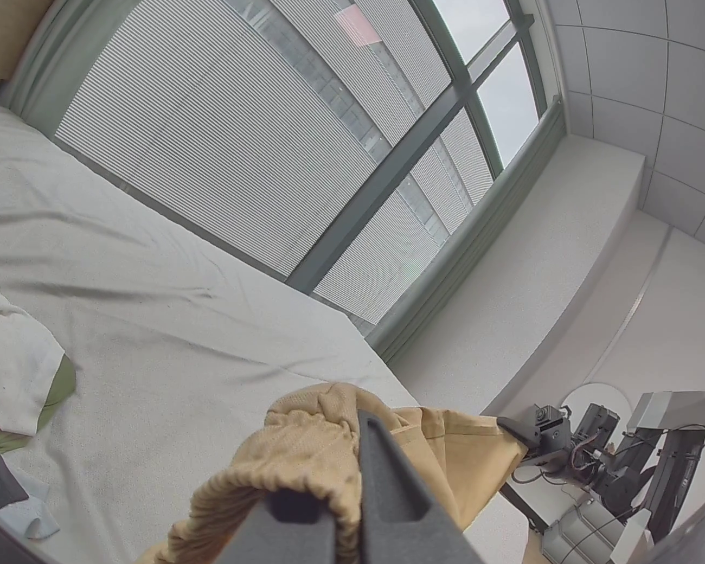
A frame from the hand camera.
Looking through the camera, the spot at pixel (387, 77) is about 125.0 centimetres away.
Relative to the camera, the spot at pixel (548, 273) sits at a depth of 178.7 centimetres.
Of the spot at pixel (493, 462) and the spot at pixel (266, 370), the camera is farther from the spot at pixel (266, 370).
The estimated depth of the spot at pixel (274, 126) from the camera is 110.6 centimetres.
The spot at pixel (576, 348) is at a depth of 200.1 centimetres.
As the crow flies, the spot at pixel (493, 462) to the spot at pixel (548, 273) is 198.5 centimetres.
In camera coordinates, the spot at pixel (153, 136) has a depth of 84.9 centimetres.
